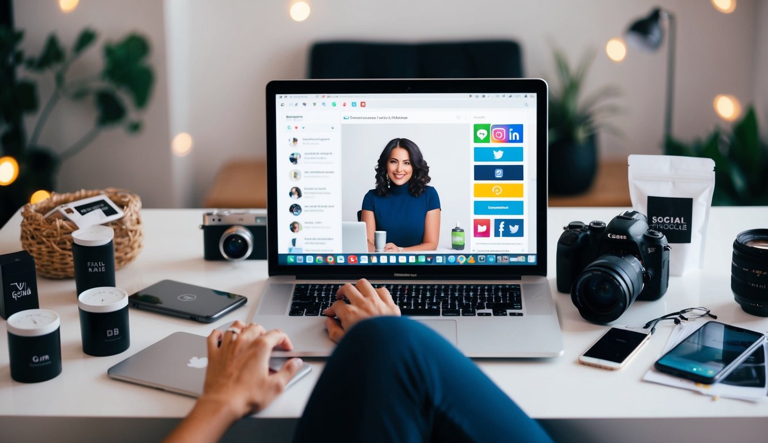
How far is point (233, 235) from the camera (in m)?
1.412
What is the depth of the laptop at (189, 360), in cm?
101.8
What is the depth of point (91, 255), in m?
1.226
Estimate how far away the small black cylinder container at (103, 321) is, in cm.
105.2
